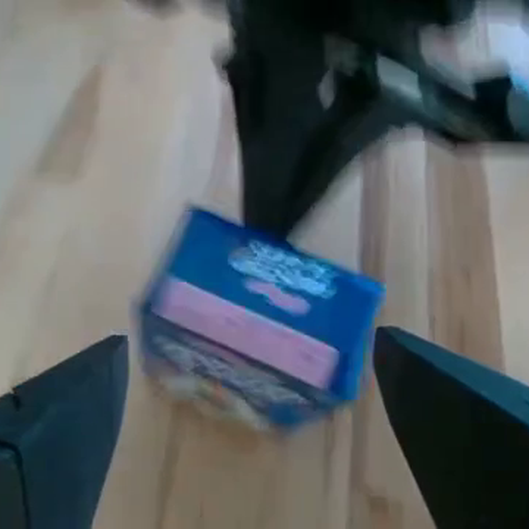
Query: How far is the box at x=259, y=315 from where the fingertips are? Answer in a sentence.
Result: The Euclidean distance from the gripper fingertips to the box at x=259, y=315 is 3.8 cm.
